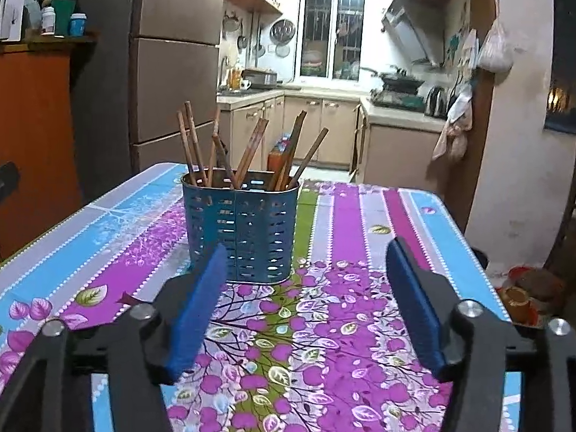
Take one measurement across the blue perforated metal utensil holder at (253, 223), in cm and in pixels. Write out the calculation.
Real size ~ 14.3 cm
Edges: (187, 227), (294, 227)
Size in pixels = 294 - 187 = 107 px
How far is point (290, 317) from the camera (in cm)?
37.1
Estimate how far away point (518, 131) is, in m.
1.406
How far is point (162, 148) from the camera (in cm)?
109.7
